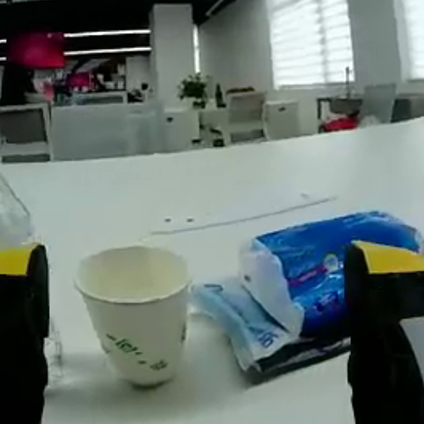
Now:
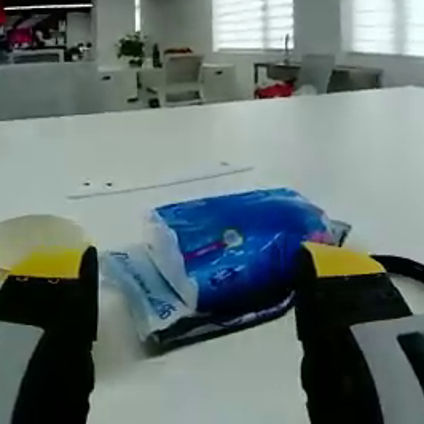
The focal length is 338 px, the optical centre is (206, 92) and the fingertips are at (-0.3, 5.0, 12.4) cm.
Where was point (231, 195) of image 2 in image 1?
[331, 219]
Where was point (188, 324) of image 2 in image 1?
[291, 351]
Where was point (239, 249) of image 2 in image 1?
[339, 273]
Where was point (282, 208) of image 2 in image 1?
[379, 228]
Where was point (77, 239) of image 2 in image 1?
[178, 270]
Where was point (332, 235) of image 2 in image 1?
out of view
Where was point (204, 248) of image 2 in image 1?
[306, 273]
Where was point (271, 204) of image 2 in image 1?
[369, 226]
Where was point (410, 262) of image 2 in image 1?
out of view
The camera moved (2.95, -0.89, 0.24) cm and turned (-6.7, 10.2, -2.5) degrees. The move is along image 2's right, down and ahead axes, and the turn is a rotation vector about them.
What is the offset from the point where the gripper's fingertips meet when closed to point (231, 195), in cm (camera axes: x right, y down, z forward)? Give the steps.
In image 1: (331, 219)
Lens distortion: too large to triangulate
Depth by eye ≈ 26.7 cm
Right of the camera ≈ 2.1 cm
Down from the camera ≈ 8.4 cm
Offset = (right, down, depth) - fingertips = (2.1, 8.4, 26.7) - (-0.3, 5.0, 12.4) = (2.4, 3.4, 14.3) cm
Between the fingers? no
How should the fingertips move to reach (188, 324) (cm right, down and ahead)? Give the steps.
In image 1: (291, 351)
Lens distortion: too large to triangulate
Depth by eye ≈ 19.4 cm
Right of the camera ≈ -1.2 cm
Down from the camera ≈ 16.1 cm
Offset = (right, down, depth) - fingertips = (-1.2, 16.1, 19.4) - (-0.3, 5.0, 12.4) = (-0.9, 11.1, 7.0) cm
Between the fingers? no
